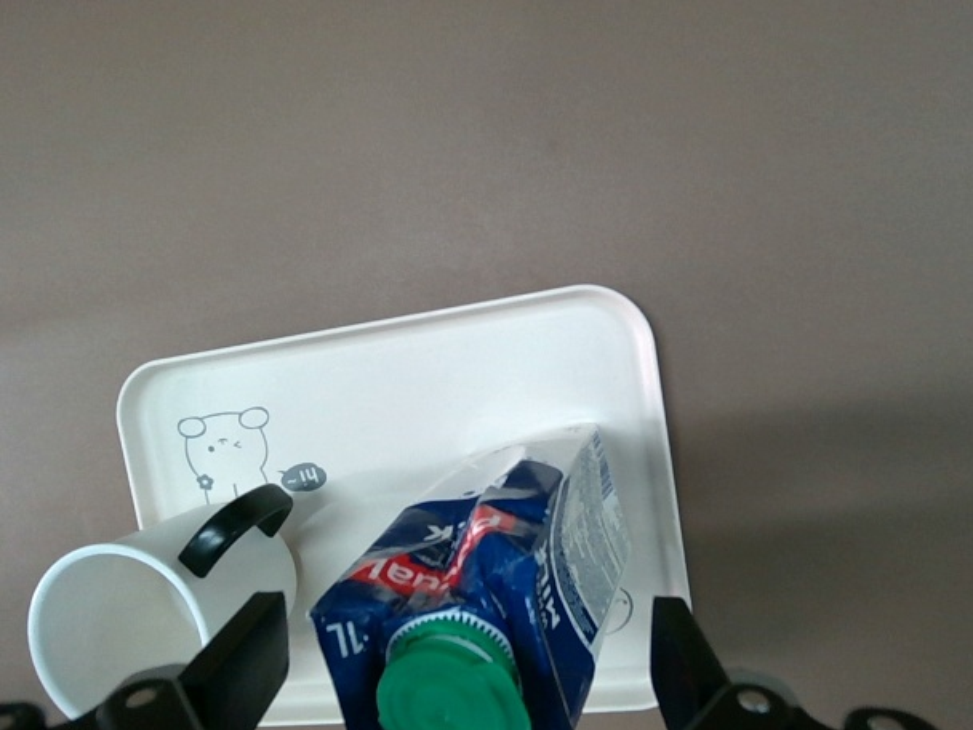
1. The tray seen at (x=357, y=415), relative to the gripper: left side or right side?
left
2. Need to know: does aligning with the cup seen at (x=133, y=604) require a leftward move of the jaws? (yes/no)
Yes
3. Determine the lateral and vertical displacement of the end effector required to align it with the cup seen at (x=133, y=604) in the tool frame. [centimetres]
left 19.0; down 7.4
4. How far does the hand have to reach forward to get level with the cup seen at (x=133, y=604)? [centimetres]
15.5
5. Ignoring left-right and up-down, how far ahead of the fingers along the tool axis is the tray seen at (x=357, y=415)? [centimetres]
18.4
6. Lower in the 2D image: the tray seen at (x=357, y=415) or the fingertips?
The fingertips
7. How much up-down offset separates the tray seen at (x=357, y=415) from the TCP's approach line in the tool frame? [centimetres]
up 2.3
